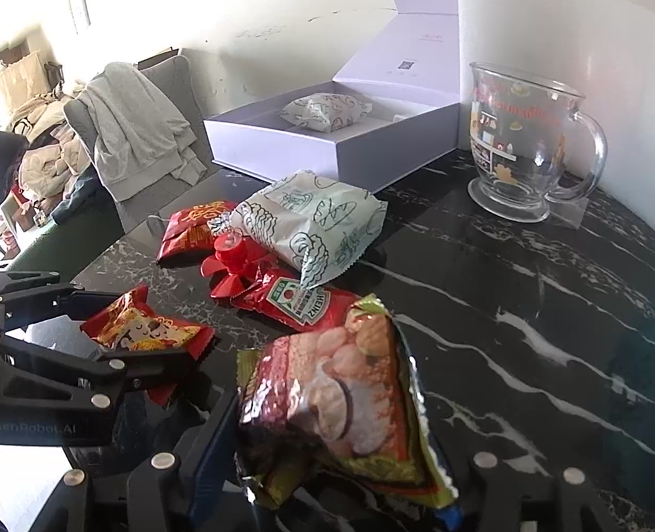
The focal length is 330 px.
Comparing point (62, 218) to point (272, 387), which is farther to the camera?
point (62, 218)

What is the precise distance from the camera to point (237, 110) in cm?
37.2

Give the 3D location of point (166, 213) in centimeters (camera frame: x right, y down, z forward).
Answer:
(-16.5, -5.9, 30.6)

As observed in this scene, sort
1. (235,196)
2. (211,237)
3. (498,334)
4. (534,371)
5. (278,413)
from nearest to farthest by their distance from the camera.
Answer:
(278,413), (534,371), (498,334), (211,237), (235,196)

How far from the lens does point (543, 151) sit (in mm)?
183

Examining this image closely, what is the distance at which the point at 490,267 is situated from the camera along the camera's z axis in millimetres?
196

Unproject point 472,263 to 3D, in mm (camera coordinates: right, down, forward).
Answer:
(96, -4, 201)

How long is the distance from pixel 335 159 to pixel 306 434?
193 mm

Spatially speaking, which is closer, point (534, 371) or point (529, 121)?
point (534, 371)

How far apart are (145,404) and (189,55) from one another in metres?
1.223

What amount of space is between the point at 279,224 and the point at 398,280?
7.9 centimetres

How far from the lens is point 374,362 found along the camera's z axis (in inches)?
3.48

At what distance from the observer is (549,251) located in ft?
0.668

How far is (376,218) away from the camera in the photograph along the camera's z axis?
0.198m

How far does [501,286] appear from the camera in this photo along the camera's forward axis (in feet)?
0.600

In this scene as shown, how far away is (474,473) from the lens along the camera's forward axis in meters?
0.064

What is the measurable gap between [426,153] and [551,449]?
11.03 inches

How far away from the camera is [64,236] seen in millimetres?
715

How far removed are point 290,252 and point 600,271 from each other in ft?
0.753

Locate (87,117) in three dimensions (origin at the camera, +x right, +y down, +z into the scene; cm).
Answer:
(-63.2, -43.0, 62.7)

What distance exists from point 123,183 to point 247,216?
743 millimetres

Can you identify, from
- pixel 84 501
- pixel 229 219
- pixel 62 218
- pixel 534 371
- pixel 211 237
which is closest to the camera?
pixel 84 501

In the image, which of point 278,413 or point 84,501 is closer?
point 84,501
